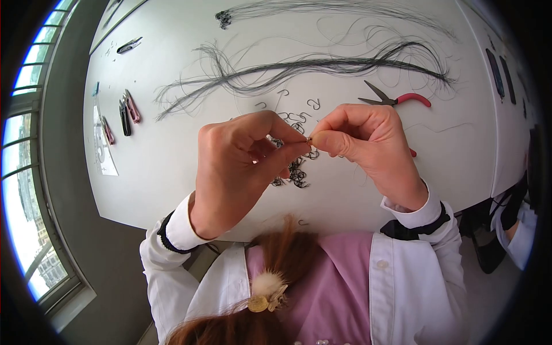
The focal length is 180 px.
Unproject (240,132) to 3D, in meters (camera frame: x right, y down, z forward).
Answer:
(-0.021, -0.024, 0.111)

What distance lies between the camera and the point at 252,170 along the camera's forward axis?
0.13 m

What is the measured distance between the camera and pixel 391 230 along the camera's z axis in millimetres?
200

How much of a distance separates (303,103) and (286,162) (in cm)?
11.6

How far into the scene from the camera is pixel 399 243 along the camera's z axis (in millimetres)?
156

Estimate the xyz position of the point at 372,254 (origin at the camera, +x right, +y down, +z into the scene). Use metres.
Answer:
(0.114, 0.097, 0.162)

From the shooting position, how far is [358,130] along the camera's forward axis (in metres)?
0.16

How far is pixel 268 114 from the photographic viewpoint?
4.79 inches

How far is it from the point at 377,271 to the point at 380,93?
221 millimetres

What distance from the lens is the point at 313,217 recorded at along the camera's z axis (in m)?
0.25

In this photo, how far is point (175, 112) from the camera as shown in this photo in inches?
9.65

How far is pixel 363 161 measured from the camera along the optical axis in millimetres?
130

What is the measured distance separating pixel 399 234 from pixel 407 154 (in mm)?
142

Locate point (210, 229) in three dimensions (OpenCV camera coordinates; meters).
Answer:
(-0.050, 0.049, 0.131)

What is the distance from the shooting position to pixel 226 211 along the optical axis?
0.410ft
